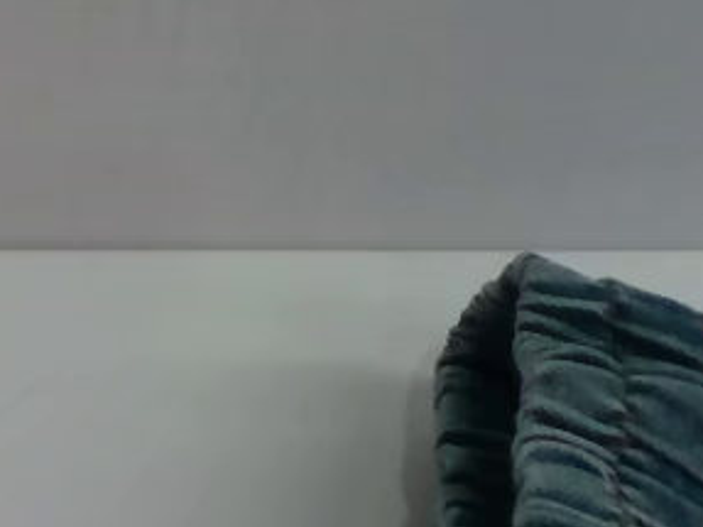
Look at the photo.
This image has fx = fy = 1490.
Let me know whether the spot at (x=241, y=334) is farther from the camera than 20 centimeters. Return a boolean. True
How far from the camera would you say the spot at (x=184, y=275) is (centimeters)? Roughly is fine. 34 centimeters.
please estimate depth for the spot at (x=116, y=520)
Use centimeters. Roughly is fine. 28 centimeters.
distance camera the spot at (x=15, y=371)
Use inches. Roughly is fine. 12 inches.
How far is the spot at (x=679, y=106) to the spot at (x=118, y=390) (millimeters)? 147 millimeters.
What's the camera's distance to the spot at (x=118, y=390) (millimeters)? 310 millimeters.
